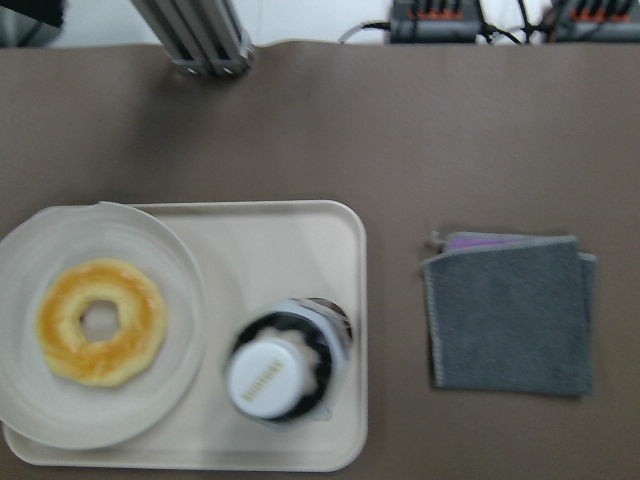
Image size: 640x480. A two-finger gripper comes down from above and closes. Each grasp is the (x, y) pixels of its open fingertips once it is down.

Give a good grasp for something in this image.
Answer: [[111, 248], [112, 314]]

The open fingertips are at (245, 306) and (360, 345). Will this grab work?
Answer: No

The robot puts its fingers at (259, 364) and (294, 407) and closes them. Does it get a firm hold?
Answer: No

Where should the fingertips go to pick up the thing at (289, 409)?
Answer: [[215, 323], [364, 408]]

